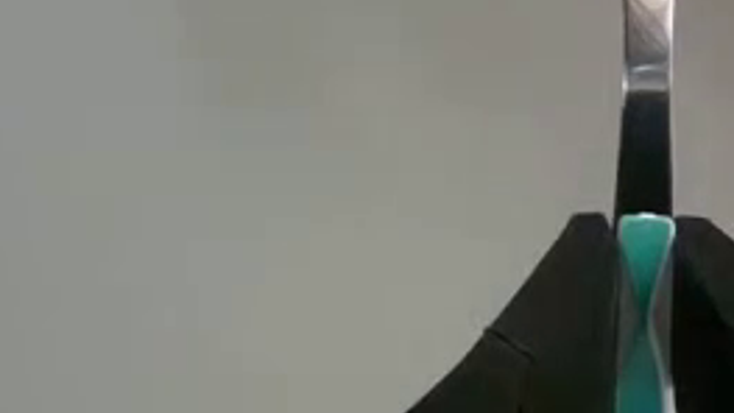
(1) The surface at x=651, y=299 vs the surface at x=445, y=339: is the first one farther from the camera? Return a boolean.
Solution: False
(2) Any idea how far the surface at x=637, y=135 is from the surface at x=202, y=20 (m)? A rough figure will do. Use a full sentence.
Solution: The direct distance between the surface at x=637, y=135 and the surface at x=202, y=20 works out to 0.17 meters.
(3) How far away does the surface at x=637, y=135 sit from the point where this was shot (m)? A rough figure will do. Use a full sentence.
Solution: The surface at x=637, y=135 lies at roughly 0.10 meters from the camera.
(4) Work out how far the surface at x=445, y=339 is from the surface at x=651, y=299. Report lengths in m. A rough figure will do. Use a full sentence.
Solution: In the real scene, the surface at x=445, y=339 and the surface at x=651, y=299 are separated by 0.18 meters, point to point.
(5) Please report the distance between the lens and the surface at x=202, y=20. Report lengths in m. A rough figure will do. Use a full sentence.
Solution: In camera coordinates, the surface at x=202, y=20 has a depth of 0.25 meters.
